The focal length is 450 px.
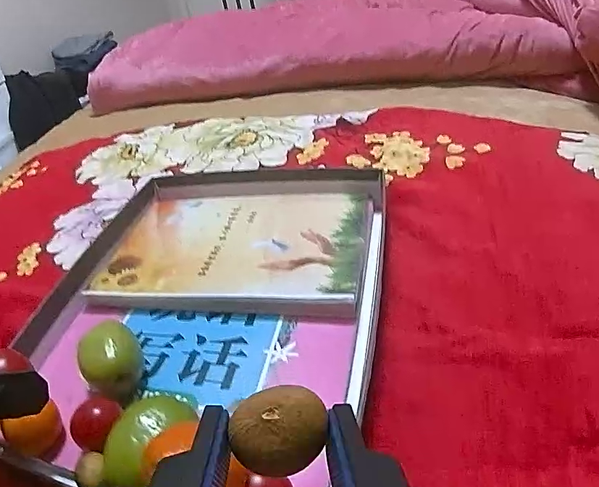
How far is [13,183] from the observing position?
556 mm

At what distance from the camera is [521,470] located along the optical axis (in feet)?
0.561

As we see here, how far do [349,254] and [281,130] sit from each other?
261mm

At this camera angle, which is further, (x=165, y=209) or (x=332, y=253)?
(x=165, y=209)

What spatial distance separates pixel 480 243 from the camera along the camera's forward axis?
0.997ft

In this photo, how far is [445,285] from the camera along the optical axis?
0.277 m

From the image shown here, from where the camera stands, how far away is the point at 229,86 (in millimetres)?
727

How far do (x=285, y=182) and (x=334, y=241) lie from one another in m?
0.099

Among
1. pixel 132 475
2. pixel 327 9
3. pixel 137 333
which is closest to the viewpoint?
pixel 132 475

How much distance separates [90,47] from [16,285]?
2.094 m

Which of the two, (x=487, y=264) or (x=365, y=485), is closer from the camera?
(x=365, y=485)

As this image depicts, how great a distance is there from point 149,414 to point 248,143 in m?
0.380

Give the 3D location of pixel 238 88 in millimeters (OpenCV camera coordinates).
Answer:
(-101, -267, 727)

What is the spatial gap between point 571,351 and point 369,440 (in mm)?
131

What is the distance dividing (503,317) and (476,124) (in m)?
0.289

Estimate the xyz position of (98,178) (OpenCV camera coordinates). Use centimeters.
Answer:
(-24.0, -8.4, 49.6)

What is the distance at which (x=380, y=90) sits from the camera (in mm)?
667

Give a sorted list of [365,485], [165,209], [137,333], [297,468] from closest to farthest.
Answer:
[365,485], [297,468], [137,333], [165,209]

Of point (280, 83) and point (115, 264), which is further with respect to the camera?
point (280, 83)

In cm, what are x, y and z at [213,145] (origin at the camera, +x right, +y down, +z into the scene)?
(-10.3, -12.1, 52.5)

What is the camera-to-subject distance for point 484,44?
2.048 feet

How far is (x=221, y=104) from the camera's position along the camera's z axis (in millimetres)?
718

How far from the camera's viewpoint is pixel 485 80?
2.196 feet
